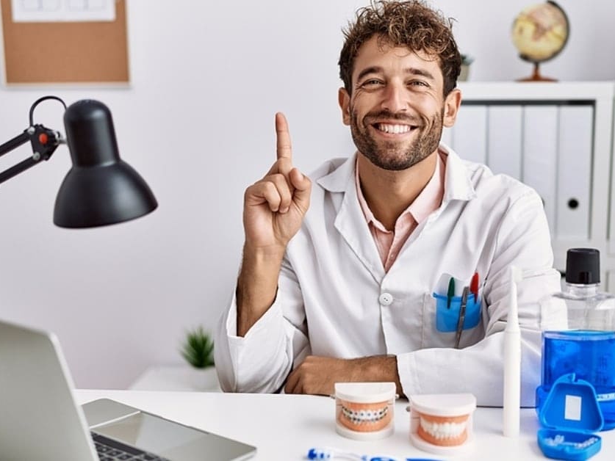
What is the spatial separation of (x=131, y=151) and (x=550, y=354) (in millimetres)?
1673

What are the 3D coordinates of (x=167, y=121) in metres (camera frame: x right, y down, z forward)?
(-0.43, -0.34, 2.37)

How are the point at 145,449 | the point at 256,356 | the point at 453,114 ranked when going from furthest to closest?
1. the point at 453,114
2. the point at 256,356
3. the point at 145,449

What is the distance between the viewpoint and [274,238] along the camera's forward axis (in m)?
1.41

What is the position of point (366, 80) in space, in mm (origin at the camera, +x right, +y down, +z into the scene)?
(122, -311, 1568)

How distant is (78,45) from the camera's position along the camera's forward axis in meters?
2.37

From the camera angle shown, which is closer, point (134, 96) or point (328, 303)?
point (328, 303)

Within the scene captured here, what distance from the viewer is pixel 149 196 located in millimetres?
950

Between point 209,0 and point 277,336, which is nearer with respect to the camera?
point 277,336

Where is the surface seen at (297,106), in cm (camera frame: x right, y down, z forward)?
(-3, -38, 232)

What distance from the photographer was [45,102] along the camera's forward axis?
7.95 feet

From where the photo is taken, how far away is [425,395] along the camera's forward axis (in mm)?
1032

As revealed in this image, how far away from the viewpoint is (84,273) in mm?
2495

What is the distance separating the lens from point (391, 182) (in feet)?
5.22

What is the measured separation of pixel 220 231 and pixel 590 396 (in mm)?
1592

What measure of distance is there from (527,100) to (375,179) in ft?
2.29

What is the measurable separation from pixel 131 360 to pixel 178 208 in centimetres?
54

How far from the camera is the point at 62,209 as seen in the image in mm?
930

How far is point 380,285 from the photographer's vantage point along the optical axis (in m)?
1.49

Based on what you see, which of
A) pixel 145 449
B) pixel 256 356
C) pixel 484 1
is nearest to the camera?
pixel 145 449

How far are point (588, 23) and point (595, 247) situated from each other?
674mm

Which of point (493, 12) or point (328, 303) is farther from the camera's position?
point (493, 12)

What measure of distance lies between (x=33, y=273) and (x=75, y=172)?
1.71 metres
